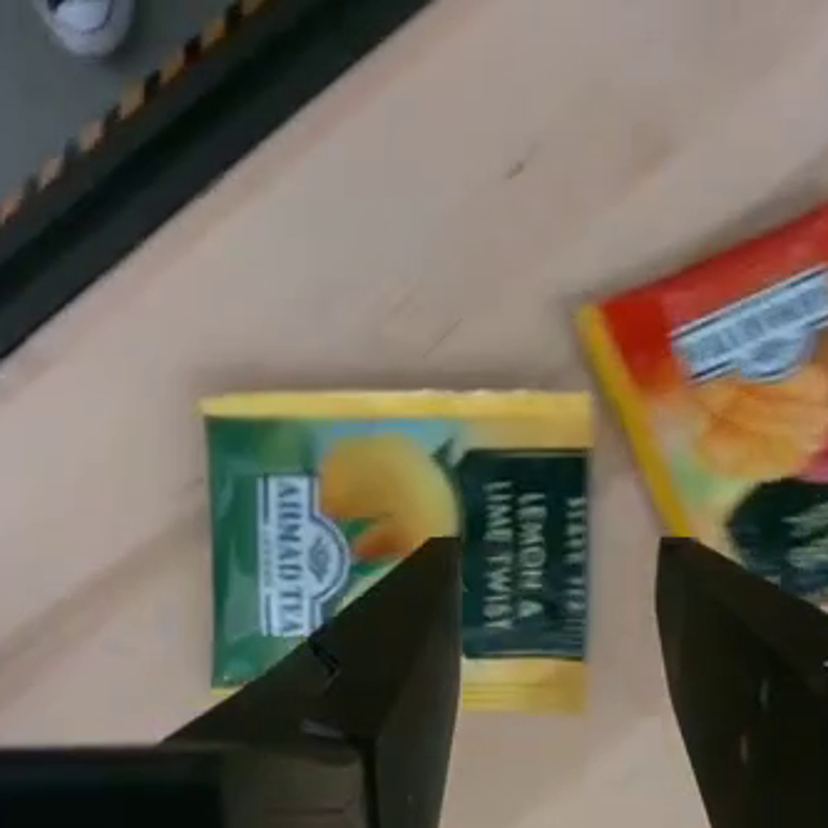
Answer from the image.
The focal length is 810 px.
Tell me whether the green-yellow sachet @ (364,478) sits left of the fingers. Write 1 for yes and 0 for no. 1
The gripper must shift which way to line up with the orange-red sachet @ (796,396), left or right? Right
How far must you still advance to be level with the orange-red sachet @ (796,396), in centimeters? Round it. ~6 cm
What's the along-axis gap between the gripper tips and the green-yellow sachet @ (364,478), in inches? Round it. ~2 in
